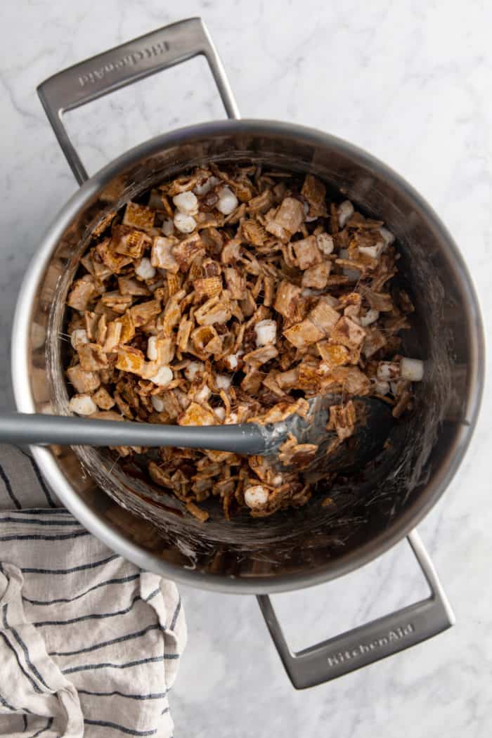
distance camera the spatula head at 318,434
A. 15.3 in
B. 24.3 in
B
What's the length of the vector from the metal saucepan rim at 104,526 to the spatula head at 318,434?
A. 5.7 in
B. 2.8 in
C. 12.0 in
A
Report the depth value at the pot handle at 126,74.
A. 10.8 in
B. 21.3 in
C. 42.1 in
B
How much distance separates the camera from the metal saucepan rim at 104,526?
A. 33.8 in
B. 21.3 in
B
